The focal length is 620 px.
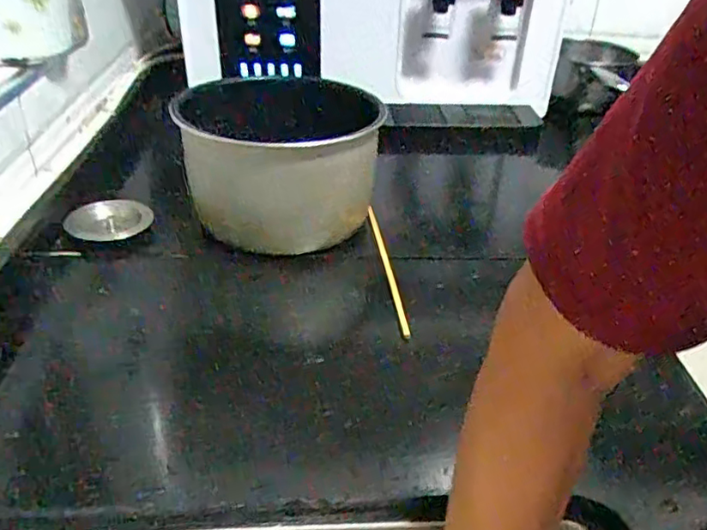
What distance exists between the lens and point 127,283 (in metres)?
0.636

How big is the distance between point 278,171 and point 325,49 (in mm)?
496

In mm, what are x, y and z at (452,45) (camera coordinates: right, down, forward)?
(149, -330, 916)

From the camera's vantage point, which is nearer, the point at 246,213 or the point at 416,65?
the point at 246,213

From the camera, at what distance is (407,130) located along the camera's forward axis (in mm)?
899

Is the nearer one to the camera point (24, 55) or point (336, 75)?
point (24, 55)

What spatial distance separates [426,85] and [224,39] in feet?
1.024

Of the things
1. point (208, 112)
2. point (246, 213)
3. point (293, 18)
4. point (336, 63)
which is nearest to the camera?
point (246, 213)

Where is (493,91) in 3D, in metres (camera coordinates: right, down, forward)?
(0.227, -0.281, 0.983)

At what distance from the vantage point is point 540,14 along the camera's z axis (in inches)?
35.33

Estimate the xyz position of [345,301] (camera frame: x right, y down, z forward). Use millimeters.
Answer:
(-9, 41, 700)

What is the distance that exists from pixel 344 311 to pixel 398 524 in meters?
0.316

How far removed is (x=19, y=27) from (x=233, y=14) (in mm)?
359

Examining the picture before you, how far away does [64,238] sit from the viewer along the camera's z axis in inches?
24.69

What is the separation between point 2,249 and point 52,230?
60 mm

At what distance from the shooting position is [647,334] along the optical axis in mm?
361

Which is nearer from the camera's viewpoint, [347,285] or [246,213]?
[246,213]

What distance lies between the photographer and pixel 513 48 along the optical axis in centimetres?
92.4

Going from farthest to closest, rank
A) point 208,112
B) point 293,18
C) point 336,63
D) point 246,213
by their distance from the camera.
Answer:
point 336,63, point 293,18, point 208,112, point 246,213

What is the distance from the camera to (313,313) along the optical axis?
69.4 centimetres

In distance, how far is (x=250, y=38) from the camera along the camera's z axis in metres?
0.931

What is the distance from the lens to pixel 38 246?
602 millimetres

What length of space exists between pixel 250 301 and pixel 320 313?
8.1cm
